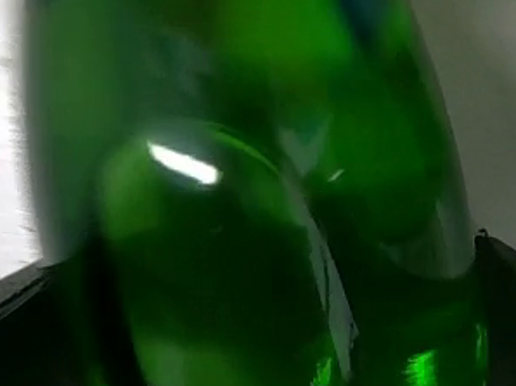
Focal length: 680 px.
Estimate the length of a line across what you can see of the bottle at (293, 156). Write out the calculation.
Real size ≈ 9.2 cm
Endpoints: (34, 187), (452, 138)
Size in the image = √((452 − 34)² + (187 − 138)²) = 421 px
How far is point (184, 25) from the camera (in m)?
0.113
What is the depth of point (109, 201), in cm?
11.7
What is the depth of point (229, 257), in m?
0.114
